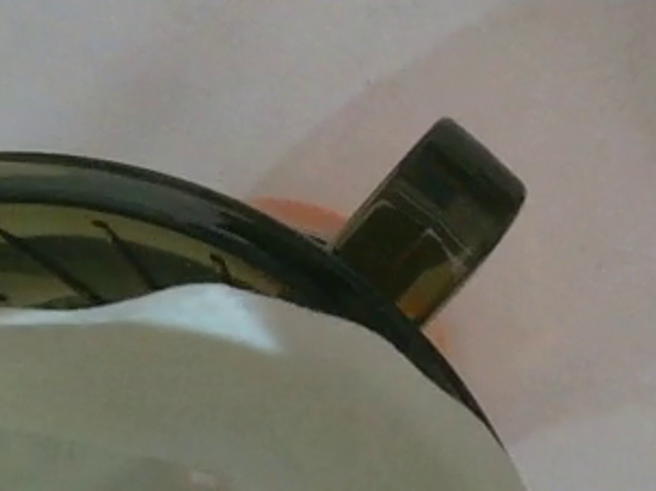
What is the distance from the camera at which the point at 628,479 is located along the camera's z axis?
24.0 cm

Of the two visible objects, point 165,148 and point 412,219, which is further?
point 165,148

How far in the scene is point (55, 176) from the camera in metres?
0.082

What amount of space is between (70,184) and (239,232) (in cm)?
1.7

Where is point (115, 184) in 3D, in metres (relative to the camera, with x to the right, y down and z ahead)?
(-0.020, -0.006, 0.082)

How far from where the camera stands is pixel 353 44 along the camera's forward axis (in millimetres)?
241

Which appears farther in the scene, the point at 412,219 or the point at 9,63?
the point at 9,63

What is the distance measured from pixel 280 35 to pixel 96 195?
16.9cm

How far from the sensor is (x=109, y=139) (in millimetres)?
248

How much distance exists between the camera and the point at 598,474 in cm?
24.0

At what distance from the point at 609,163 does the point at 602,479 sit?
0.091 m

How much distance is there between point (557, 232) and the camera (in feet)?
0.784

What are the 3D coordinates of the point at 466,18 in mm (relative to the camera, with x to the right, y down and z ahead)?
(39, -63, 239)

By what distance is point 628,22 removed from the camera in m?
0.235

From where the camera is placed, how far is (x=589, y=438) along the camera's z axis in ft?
0.788

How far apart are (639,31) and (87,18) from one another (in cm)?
15.5

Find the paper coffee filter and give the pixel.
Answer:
(321, 474)
